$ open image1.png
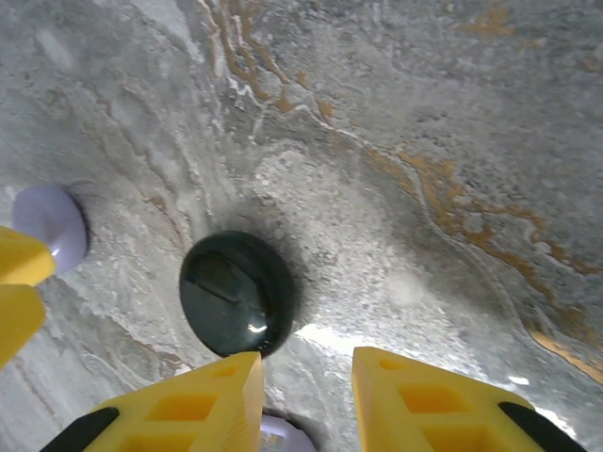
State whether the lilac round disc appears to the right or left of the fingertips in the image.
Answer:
left
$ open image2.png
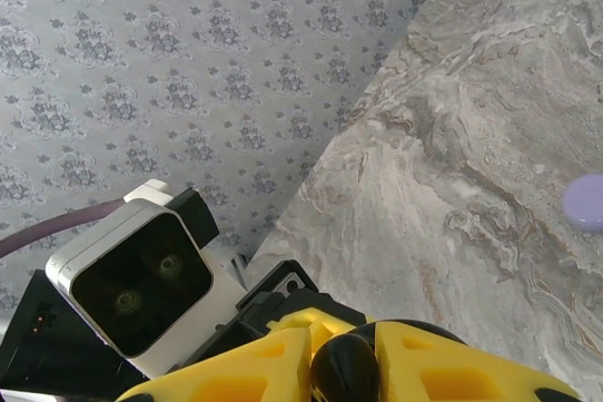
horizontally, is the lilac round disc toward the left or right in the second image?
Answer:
right
